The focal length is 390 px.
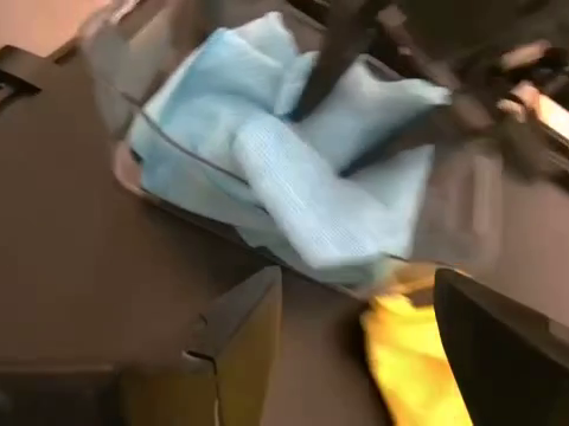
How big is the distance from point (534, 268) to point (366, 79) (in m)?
0.314

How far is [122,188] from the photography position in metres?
0.278

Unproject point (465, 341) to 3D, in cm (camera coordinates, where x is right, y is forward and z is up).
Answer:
(4.1, 8.3, -2.9)

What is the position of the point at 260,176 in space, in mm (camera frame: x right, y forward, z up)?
(-13, 216, 20)

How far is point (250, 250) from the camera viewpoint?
289 mm

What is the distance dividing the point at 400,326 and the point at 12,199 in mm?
263

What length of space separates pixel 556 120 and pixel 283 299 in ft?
1.763

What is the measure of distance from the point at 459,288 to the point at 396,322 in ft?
0.623

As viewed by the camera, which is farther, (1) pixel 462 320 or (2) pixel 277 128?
(2) pixel 277 128

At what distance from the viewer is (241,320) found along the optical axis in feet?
0.236

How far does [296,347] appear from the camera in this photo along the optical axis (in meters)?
0.268

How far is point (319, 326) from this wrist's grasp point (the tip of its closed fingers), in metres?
0.185

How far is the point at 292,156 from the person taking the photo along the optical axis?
0.738 ft

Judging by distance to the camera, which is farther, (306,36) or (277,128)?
(306,36)

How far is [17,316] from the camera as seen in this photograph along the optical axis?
225 mm

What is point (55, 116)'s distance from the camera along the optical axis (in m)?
0.286

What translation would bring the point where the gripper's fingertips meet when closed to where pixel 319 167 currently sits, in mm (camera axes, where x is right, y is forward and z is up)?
(0, 123, 47)

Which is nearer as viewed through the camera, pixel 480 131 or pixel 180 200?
pixel 480 131

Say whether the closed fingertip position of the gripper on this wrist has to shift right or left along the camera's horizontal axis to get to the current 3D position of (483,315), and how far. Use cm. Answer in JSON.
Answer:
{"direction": "right", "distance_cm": 1.9}

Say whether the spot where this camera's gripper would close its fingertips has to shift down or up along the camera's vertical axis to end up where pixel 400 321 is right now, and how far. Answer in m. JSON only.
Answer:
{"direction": "down", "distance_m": 0.057}

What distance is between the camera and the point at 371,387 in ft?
0.893

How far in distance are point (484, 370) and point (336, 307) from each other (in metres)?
0.221

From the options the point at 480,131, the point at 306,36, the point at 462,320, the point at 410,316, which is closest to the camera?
the point at 462,320

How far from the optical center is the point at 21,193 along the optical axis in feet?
0.838

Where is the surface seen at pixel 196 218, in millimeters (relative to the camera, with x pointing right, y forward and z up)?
(-63, 288, -4)

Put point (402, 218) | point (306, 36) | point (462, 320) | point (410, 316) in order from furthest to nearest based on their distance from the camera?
point (306, 36) > point (410, 316) > point (402, 218) > point (462, 320)

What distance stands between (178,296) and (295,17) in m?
0.341
